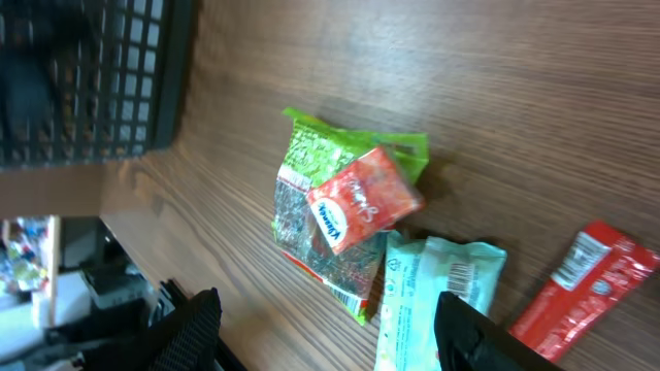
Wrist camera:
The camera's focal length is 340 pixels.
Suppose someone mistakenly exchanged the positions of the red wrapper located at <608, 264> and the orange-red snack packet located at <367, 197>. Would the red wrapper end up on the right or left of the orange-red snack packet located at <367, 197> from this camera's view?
Left
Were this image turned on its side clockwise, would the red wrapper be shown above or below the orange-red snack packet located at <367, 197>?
Below
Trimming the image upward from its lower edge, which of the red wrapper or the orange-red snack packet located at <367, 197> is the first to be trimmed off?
The red wrapper
